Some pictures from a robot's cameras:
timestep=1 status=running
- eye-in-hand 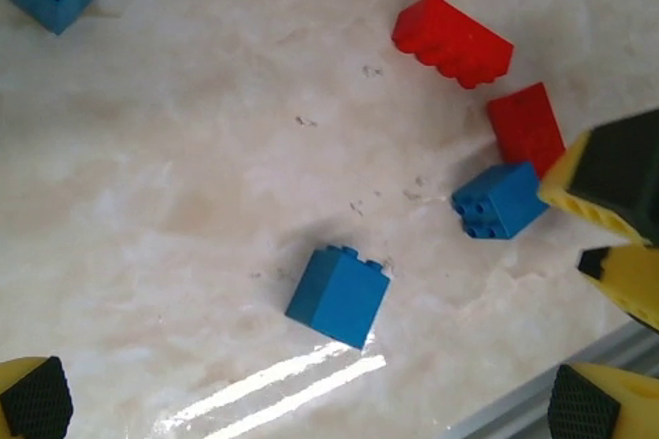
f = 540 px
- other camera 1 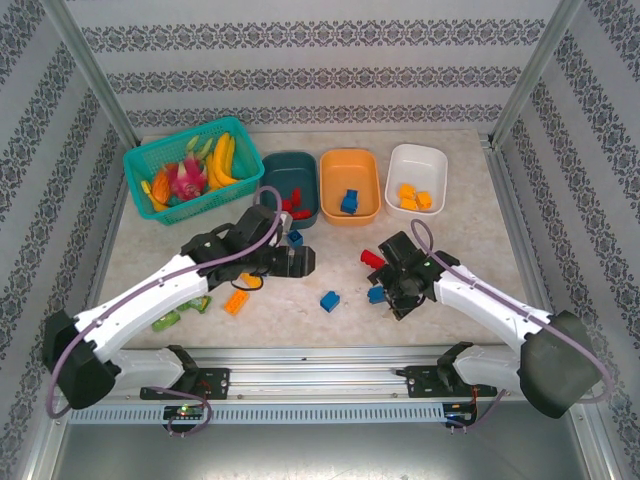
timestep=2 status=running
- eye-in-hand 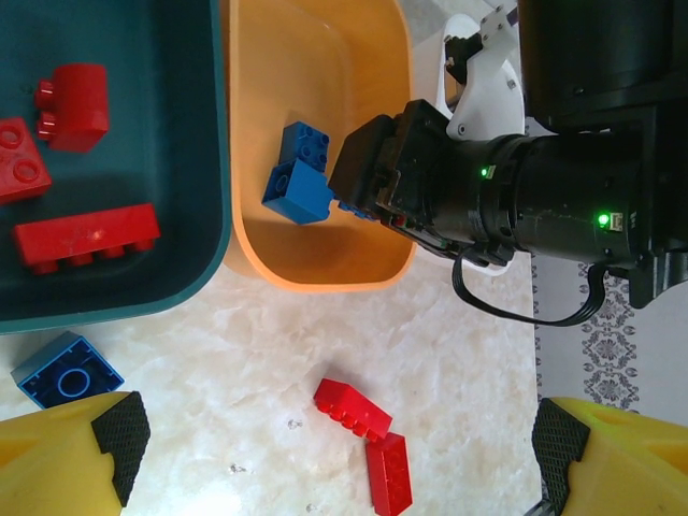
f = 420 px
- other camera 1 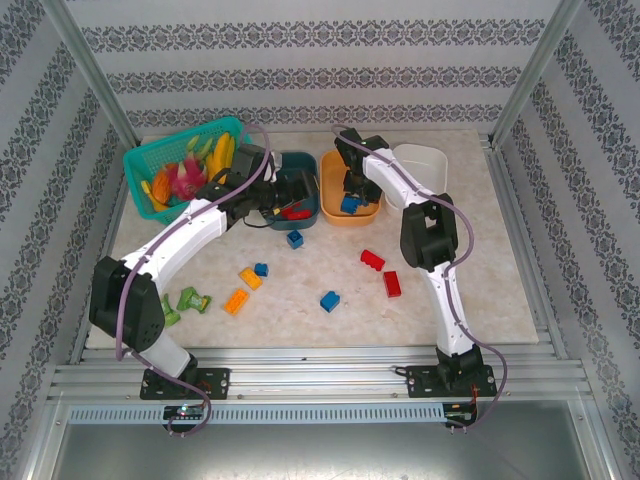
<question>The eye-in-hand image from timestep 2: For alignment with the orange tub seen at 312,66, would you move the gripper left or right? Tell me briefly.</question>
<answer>My answer: left.</answer>
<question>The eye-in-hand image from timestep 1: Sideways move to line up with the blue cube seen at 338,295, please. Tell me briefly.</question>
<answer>Best guess: 0.014 meters to the right.</answer>
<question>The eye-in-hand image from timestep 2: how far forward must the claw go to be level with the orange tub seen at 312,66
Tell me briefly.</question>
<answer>Roughly 0.323 meters ahead of the tips.</answer>
